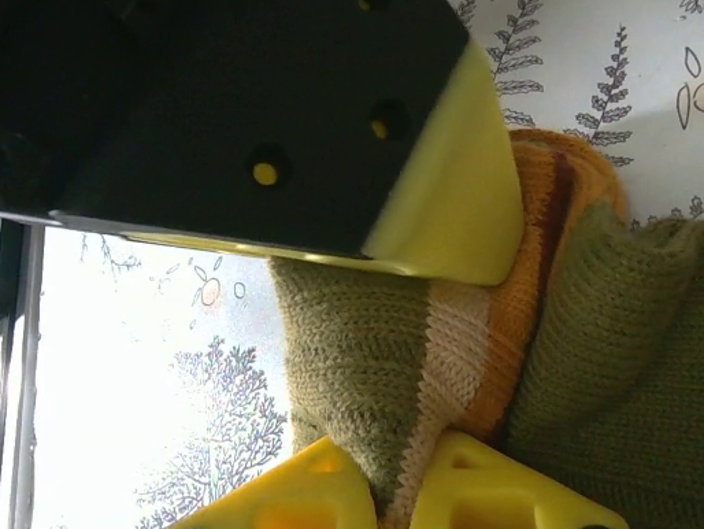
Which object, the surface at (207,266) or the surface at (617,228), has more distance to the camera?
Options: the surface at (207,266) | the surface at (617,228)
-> the surface at (207,266)
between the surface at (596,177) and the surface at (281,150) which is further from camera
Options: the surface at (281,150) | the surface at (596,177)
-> the surface at (596,177)
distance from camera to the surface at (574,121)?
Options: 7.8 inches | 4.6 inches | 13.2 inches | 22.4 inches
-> 4.6 inches
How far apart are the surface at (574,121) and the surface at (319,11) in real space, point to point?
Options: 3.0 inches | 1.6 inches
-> 3.0 inches
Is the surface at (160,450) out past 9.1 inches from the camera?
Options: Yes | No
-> No
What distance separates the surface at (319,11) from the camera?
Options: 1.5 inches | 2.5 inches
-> 2.5 inches
